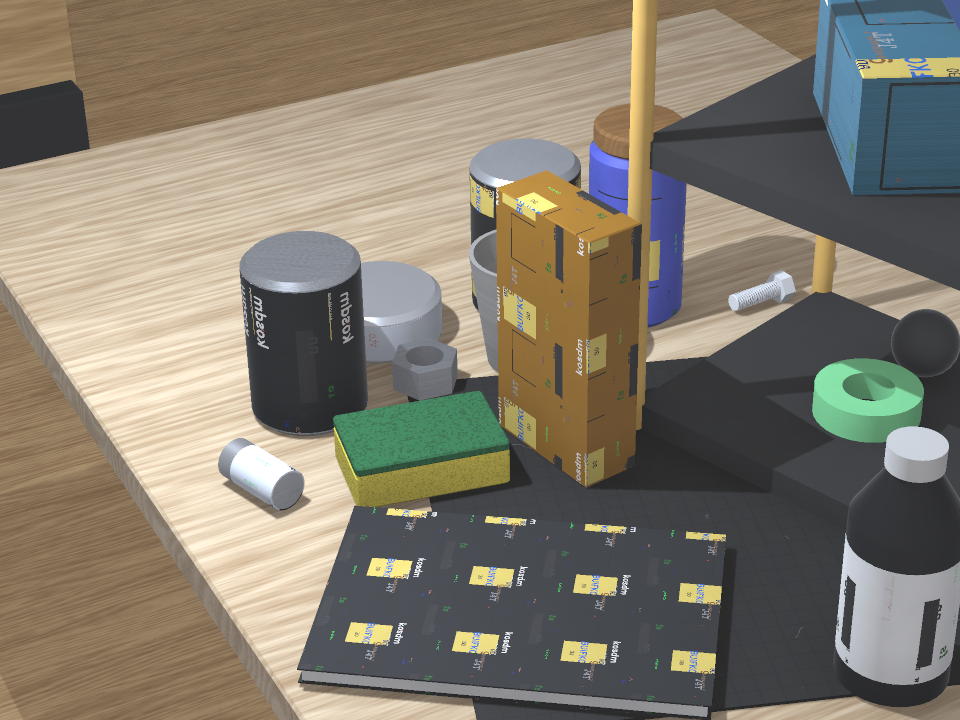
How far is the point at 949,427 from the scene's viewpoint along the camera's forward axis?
1.226 metres

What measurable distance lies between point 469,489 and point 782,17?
252.8 cm

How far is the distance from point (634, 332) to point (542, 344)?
57 mm

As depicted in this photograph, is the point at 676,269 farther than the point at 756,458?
Yes

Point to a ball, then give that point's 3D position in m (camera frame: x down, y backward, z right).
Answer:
[925, 342], at (-0.011, -1.248, 0.275)

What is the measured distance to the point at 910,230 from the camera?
1.062 meters

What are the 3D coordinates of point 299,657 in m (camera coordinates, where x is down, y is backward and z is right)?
(0.159, -1.082, -0.097)

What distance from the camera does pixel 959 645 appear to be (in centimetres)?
107.9

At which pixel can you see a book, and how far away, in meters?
(521, 612), 1.092 meters

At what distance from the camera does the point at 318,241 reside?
1.249 metres

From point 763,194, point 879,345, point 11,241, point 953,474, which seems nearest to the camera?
point 763,194

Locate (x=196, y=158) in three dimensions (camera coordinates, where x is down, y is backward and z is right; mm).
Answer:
(-160, -1604, -225)

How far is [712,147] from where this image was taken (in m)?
1.151

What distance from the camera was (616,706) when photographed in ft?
3.404

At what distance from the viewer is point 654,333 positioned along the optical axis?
136.3 centimetres

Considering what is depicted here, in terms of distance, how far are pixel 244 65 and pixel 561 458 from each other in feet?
7.643

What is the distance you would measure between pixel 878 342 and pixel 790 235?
0.187 meters

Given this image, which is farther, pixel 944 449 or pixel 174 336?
pixel 174 336

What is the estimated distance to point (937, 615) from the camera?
101.0cm
